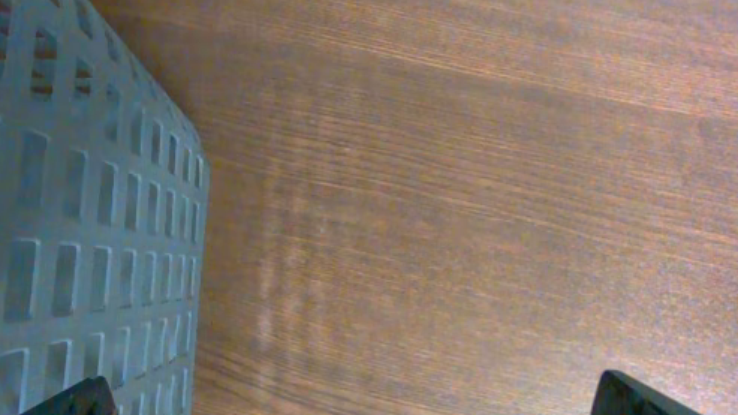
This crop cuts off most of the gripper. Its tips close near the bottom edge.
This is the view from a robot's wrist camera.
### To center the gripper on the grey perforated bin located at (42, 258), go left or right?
left

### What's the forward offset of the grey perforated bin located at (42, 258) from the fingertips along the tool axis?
7.4 cm

